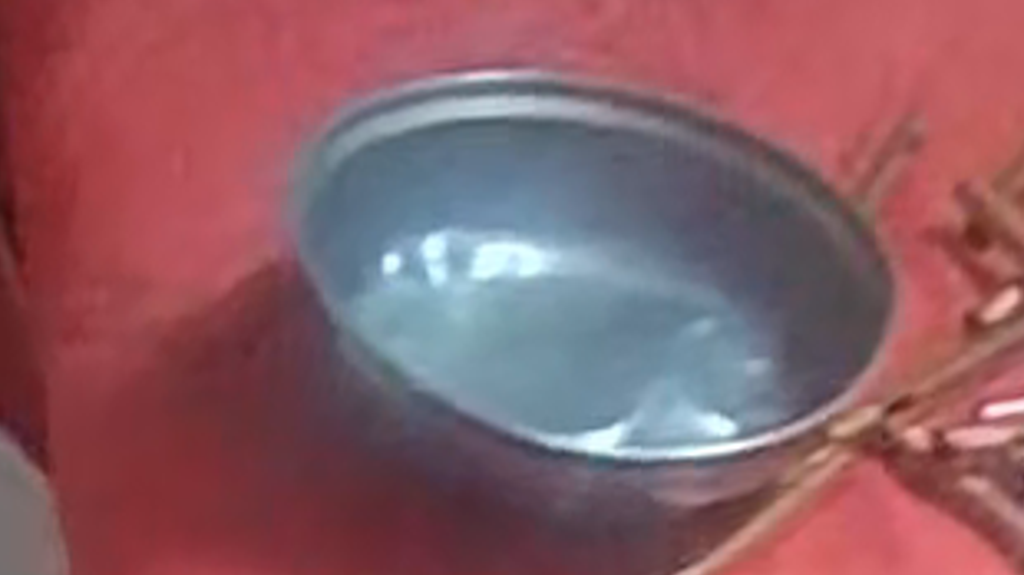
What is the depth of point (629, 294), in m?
0.541
